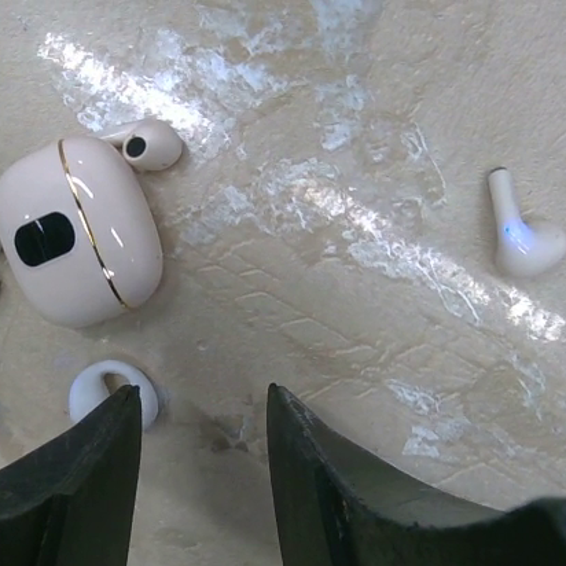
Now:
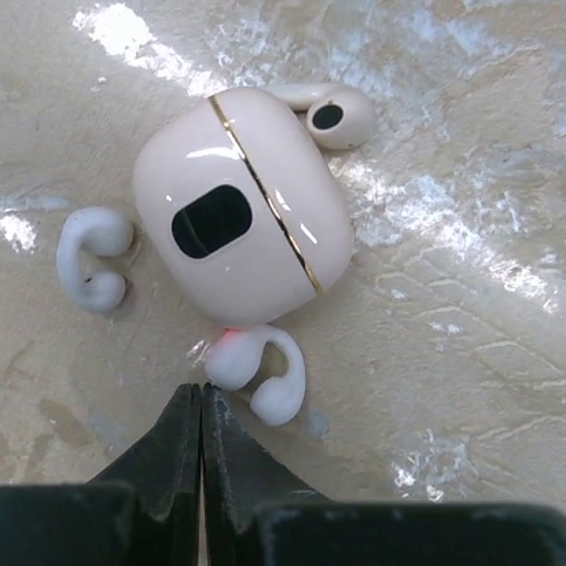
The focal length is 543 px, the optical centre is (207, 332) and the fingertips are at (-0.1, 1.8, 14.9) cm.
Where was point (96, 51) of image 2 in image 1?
out of view
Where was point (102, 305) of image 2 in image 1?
out of view
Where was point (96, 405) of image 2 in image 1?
out of view
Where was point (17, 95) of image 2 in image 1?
out of view
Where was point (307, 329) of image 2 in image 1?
[146, 316]
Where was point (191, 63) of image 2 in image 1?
[42, 103]
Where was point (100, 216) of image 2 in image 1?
out of view
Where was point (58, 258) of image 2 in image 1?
out of view
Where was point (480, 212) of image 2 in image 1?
[274, 214]
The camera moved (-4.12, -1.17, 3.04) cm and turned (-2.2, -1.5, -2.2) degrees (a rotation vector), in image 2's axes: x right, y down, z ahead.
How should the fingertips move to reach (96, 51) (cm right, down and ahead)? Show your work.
Same point in image 1: out of view, so can't triangulate
Estimated depth ≈ 14.4 cm
Right of the camera = (x - centre x) × depth / focal length = (96 - 207) × 14.4 / 543 = -2.9 cm
Down from the camera = (y - centre y) × depth / focal length = (51 - 332) × 14.4 / 543 = -7.5 cm
Offset = (right, down, depth) - fingertips = (-2.9, -7.5, 14.4) - (-0.1, 1.8, 14.9) = (-2.8, -9.3, -0.5) cm
If I closed now, would that point be between the fingertips? no
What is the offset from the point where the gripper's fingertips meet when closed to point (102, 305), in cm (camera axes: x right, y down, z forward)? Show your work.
Same point in image 1: out of view, so can't triangulate
Estimated depth ≈ 14.3 cm
Right of the camera = (x - centre x) × depth / focal length = (102 - 207) × 14.3 / 543 = -2.8 cm
Down from the camera = (y - centre y) × depth / focal length = (305 - 332) × 14.3 / 543 = -0.7 cm
Offset = (right, down, depth) - fingertips = (-2.8, -0.7, 14.3) - (-0.1, 1.8, 14.9) = (-2.7, -2.5, -0.6) cm
If I closed now, would that point be between the fingertips? no
